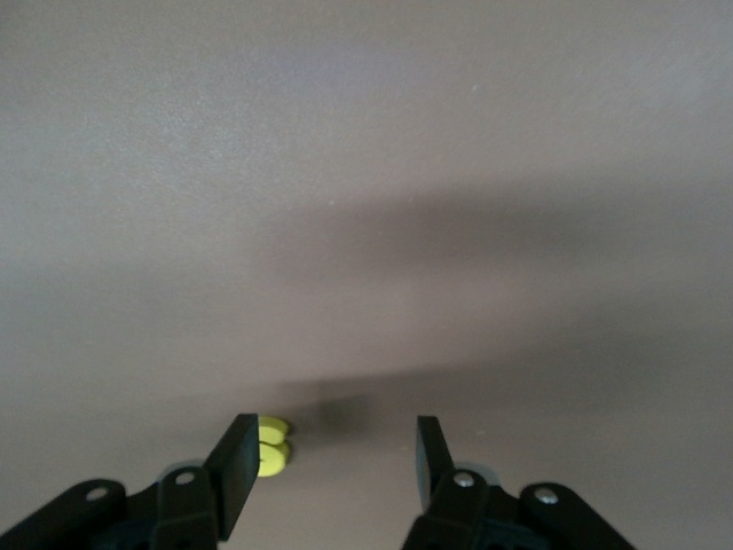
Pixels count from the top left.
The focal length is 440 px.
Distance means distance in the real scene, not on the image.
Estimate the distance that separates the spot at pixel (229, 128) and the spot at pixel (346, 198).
Straight-line distance, the spot at pixel (229, 128) to the spot at pixel (346, 198): 5.2 cm.
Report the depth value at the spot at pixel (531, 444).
The spot at pixel (531, 444) lies at roughly 19.3 cm from the camera.
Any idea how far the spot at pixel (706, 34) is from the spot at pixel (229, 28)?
The spot at pixel (229, 28) lies at a distance from the spot at pixel (706, 34) of about 17.2 cm.
